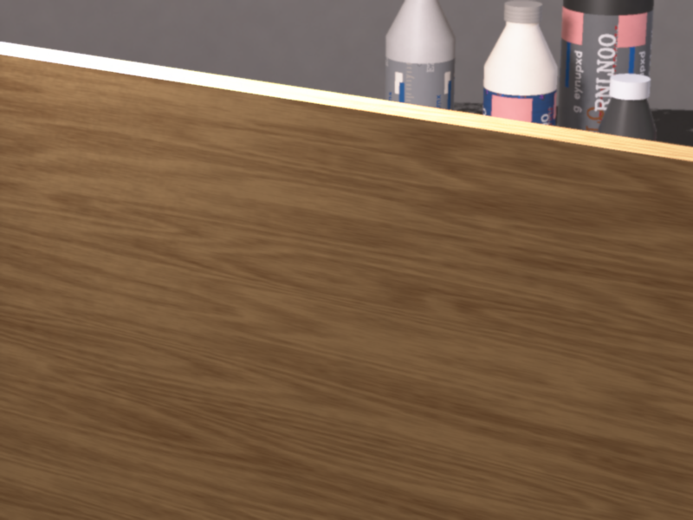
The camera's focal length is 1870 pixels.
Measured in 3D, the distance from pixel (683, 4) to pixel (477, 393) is 3.97 meters.
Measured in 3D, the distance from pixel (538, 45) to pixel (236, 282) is 0.67 meters.
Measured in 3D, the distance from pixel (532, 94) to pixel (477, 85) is 3.30 meters.
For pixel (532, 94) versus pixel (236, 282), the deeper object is pixel (532, 94).
